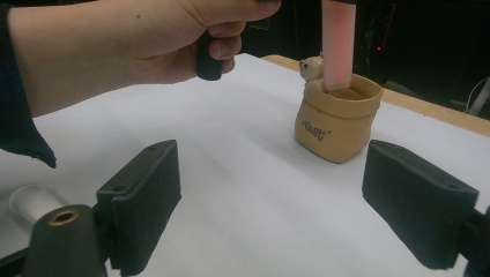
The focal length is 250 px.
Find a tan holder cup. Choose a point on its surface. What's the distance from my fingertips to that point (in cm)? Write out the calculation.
Where the fingertips would meet: pixel (265, 152), depth ≈ 11.2 cm
Tan holder cup: pixel (334, 118), depth ≈ 24.8 cm
Ahead = object depth − fingertip depth = 24.8 − 11.2 = 13.6 cm
Right of the fingertips ≈ 7.9 cm
Down from the fingertips ≈ -2.6 cm
Straight-line distance = √(ahead² + right² + down²) = √(13.6² + 7.9² + (-2.6)²) = 15.9 cm
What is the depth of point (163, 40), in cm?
17.1
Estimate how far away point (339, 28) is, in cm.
21.3
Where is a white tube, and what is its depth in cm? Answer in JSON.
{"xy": [32, 202], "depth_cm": 20.6}
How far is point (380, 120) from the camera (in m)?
0.352
